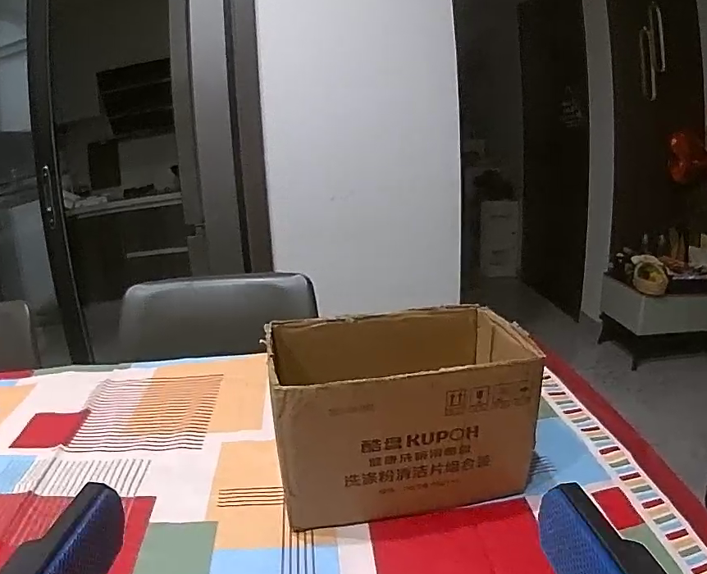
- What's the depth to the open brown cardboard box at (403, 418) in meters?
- about 0.40 metres
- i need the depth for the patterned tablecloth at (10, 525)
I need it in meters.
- about 0.40 metres
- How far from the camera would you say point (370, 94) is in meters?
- about 1.43 metres
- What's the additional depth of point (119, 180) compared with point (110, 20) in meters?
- about 0.59 metres
